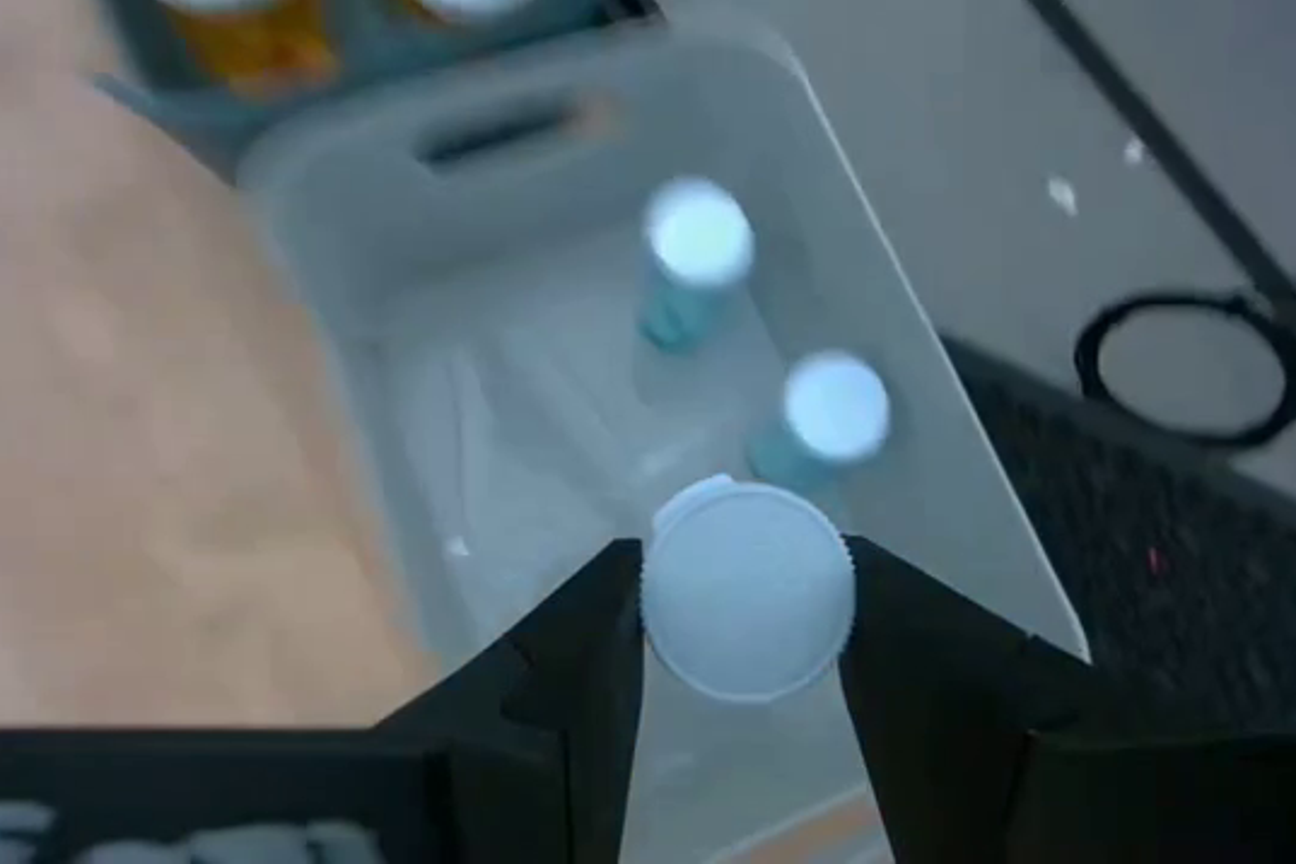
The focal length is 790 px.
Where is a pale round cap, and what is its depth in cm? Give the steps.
Pixel: (746, 563)
Edges: (724, 700), (771, 488)
Size in the image = √((771 − 724)² + (700 − 488)²) = 217 px
Physical size ≈ 2.6 cm
Distance = focal length × physical size / size in the image = 790 × 2.6 / 217 = 9.5 cm
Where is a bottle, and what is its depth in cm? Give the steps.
Pixel: (698, 240)
Edges: (648, 262), (751, 267)
Size in the image = √((751 − 648)² + (267 − 262)²) = 103 px
Physical size ≈ 2.6 cm
Distance = focal length × physical size / size in the image = 790 × 2.6 / 103 = 19.9 cm
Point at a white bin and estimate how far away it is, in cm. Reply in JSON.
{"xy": [447, 196], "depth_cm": 21.5}
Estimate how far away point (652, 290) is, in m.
0.223
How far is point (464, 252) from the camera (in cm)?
24.3
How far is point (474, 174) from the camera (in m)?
0.212
